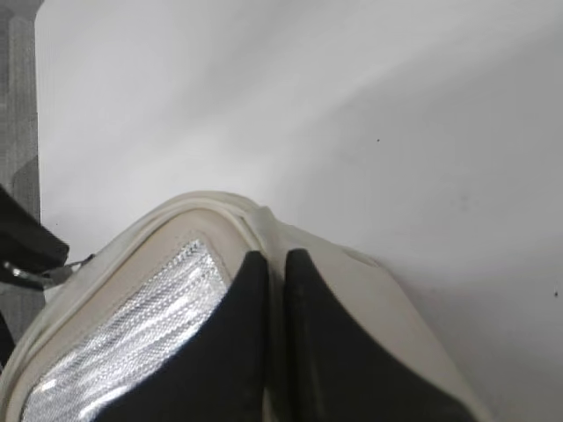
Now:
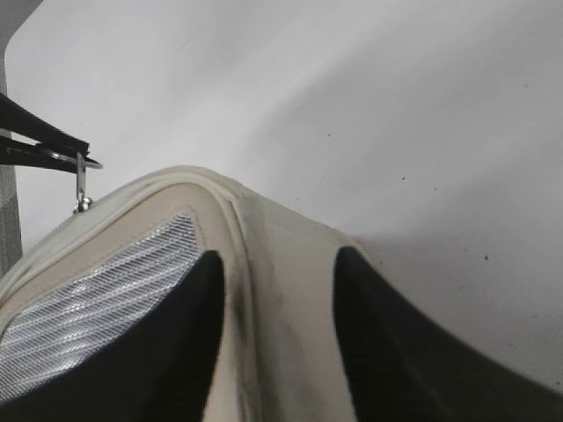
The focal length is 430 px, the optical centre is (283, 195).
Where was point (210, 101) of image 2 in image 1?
[239, 88]
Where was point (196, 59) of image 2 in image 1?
[225, 41]
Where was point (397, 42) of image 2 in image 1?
[457, 37]
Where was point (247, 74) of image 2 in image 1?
[282, 61]
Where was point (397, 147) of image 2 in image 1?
[452, 155]
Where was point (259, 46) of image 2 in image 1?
[297, 31]
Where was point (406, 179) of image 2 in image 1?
[462, 192]
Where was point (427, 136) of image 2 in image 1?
[489, 146]
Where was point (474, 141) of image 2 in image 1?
[545, 155]
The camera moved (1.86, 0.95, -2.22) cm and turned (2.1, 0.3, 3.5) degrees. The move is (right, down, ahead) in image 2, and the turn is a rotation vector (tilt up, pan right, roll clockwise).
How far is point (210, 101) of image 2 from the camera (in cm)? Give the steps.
Same point in image 1: (239, 88)
Lens distortion: small
Without the rotation = (239, 88) rotated by (-2.1, -0.3, -3.5) degrees = (231, 107)
Shift in x = 231 - 210 = 21 px
Pixels from centre = 231 - 283 = -52 px
Depth = (focal length × move right - pixels from centre × move ahead) / shift = (430 × 1.86 - (-52) × (-2.22)) / 21 = (799.8 - 115.44) / 21 = 684.36 / 21 = 32.6 cm
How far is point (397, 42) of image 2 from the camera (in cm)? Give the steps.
Same point in image 1: (457, 37)
Lens distortion: small
Without the rotation = (457, 37) rotated by (-2.1, -0.3, -3.5) degrees = (443, 45)
Shift in x = 443 - 397 = 46 px
Pixels from centre = 443 - 283 = 160 px
Depth = (focal length × move right - pixels from centre × move ahead) / shift = (430 × 1.86 - 160 × (-2.22)) / 46 = (799.8 - (-355.2)) / 46 = 1155 / 46 = 25.1 cm
